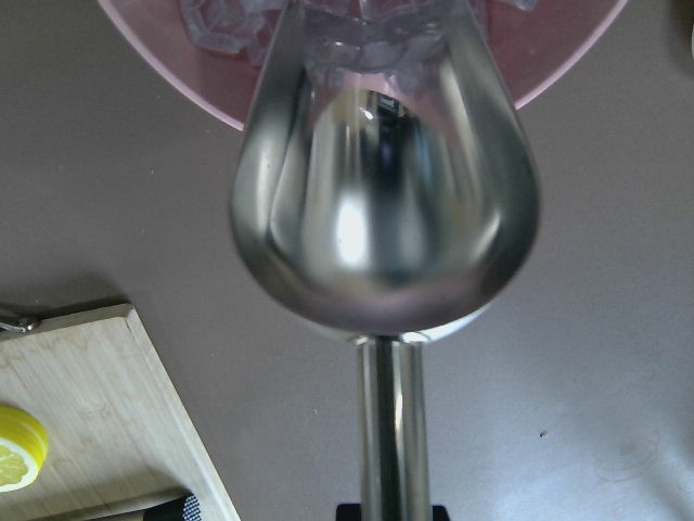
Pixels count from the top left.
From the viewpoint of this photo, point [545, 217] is 32.2 cm away.
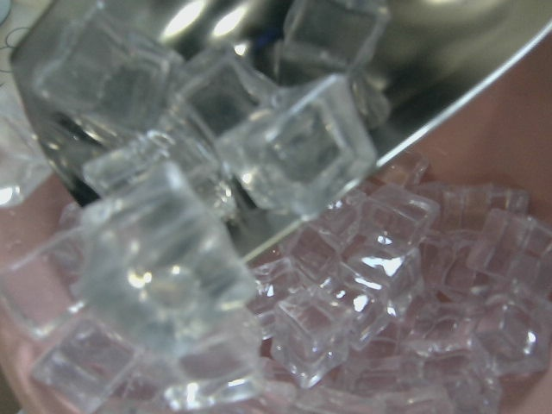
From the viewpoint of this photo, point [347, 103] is 12.0 cm away.
